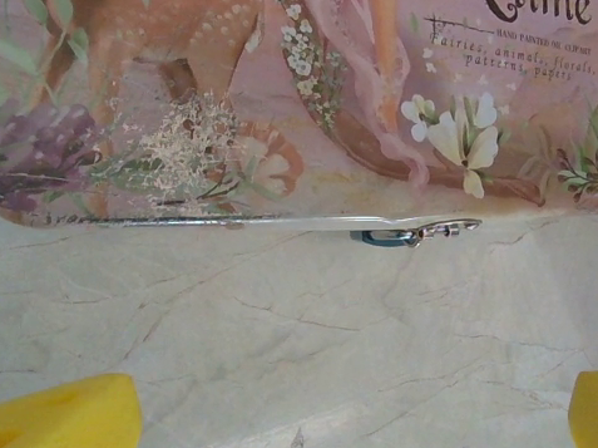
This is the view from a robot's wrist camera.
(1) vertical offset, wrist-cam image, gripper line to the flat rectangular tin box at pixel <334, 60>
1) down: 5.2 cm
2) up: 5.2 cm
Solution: 2) up: 5.2 cm
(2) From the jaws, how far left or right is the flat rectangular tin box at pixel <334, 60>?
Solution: Left: 0.5 cm.
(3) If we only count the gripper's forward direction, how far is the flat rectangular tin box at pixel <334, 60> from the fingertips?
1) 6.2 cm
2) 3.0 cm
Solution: 1) 6.2 cm
